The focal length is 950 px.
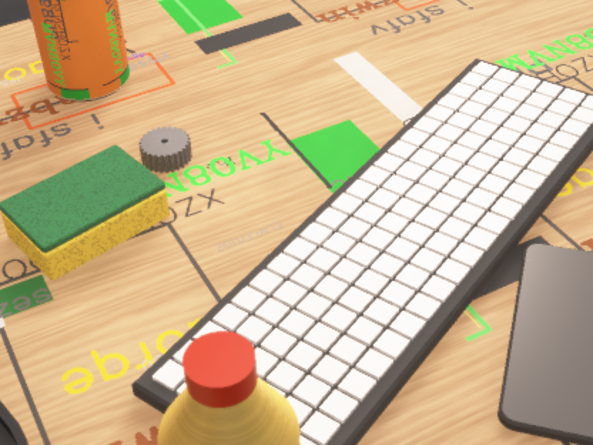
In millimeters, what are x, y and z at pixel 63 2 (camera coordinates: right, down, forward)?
(-187, -176, 754)

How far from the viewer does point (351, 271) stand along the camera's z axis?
0.629 meters

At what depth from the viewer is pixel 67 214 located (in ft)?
2.155

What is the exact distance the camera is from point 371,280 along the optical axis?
62.2 centimetres

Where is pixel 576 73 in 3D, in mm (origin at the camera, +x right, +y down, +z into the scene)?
(239, -127, 827)

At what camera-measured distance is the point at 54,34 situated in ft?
2.544

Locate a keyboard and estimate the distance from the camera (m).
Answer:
[398, 254], 0.640 m

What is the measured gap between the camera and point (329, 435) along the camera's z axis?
53.1 centimetres

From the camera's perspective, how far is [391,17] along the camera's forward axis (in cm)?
91.1

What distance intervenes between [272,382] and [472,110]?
1.021 feet

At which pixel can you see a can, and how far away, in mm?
[77, 24], 769 mm

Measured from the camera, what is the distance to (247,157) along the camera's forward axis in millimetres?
754

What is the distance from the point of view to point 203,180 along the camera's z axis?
73.4 cm
